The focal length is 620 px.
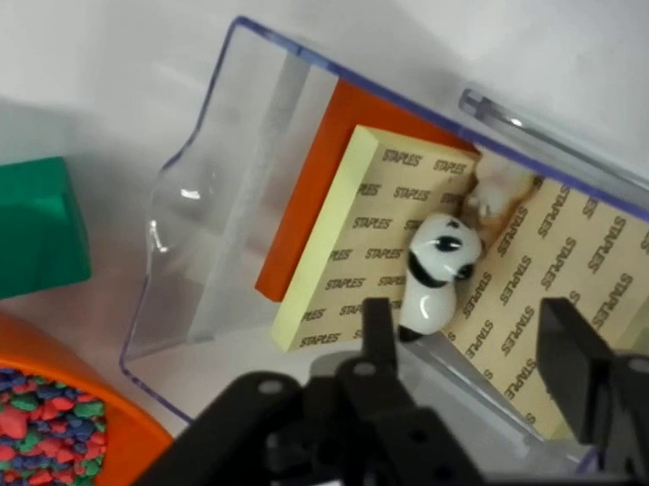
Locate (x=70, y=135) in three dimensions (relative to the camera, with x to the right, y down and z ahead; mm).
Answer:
(-79, -34, 201)

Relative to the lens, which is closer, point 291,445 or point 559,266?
point 291,445

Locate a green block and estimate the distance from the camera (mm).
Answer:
(20,226), 180 mm

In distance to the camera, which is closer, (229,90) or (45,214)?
(45,214)

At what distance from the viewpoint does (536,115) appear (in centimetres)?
25.6

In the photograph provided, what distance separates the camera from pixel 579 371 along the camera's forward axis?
0.440 ft

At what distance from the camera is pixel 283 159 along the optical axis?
22.9cm

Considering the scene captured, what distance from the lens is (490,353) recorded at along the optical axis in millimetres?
216

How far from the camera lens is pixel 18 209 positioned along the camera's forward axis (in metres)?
0.18

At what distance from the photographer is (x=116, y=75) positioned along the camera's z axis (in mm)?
196

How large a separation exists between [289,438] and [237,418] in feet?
0.04

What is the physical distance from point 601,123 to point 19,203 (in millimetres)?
232

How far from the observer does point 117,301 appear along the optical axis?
235 millimetres

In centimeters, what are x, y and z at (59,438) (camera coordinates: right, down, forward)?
(-10.0, 7.5, 24.2)

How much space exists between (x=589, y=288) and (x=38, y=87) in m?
0.18

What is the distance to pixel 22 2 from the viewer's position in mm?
179

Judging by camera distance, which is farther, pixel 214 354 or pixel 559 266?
pixel 214 354

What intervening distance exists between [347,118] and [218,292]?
0.10 metres
